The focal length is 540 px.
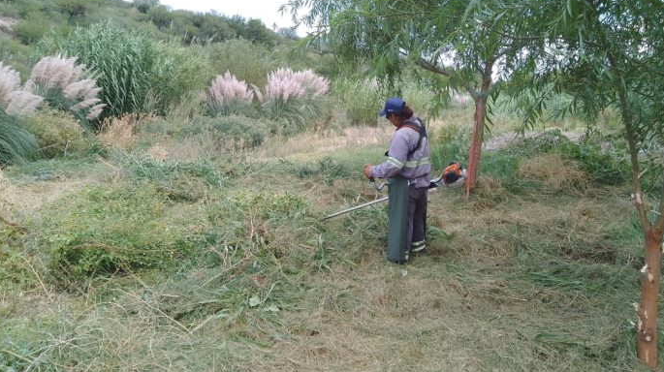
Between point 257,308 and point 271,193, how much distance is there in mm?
2379

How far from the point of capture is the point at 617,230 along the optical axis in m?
5.44

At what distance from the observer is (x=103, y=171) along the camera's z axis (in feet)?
23.1

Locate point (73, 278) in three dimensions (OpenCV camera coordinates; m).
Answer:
(-1.92, 0.69, 4.02)

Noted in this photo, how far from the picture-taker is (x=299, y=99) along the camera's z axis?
12917 mm

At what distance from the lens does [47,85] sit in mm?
9160

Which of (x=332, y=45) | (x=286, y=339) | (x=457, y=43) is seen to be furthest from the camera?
(x=332, y=45)

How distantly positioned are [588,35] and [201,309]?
2865 millimetres

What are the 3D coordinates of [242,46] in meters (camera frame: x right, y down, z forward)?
(-2.60, -4.05, 15.62)

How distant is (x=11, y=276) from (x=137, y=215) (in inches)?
48.7

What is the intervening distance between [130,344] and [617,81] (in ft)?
9.96

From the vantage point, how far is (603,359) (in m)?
3.07

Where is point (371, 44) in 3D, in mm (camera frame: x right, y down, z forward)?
(487, -1739, 6526)

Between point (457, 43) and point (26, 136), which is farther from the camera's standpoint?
point (26, 136)

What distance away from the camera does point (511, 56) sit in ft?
10.8

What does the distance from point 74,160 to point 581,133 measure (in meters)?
9.45

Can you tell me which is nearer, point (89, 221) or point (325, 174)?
point (89, 221)

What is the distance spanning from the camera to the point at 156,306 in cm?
361

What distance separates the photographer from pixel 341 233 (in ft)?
16.7

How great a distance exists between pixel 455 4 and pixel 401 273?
236 cm

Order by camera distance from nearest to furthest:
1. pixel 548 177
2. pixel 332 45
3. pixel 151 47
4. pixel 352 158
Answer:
pixel 332 45, pixel 548 177, pixel 352 158, pixel 151 47

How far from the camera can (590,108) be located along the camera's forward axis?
3099 mm

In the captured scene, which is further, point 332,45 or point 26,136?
point 26,136
